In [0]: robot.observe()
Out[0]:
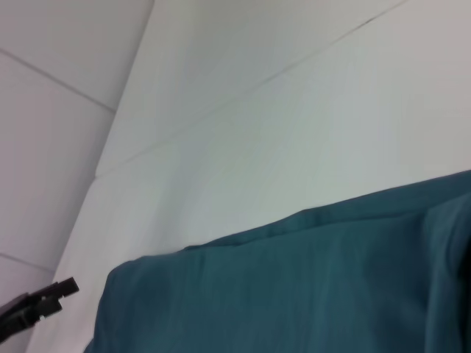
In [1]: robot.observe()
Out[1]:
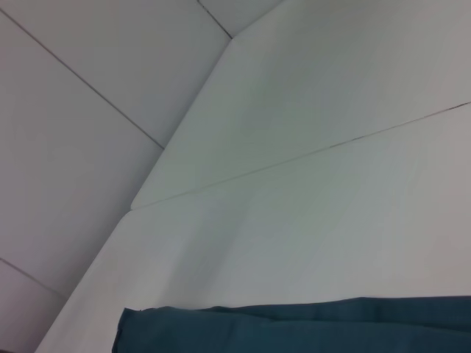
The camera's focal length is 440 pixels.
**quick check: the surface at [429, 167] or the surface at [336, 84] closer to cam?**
The surface at [429, 167].

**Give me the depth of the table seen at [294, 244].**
44.2 centimetres.

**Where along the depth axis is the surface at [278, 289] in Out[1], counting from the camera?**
41.6 centimetres.

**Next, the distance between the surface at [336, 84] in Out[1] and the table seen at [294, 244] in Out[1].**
25.3 centimetres.

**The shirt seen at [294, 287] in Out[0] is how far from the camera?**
34.2 centimetres.

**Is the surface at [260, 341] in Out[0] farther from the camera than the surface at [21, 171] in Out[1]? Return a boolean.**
False

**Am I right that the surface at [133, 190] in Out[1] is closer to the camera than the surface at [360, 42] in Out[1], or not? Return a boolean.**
False

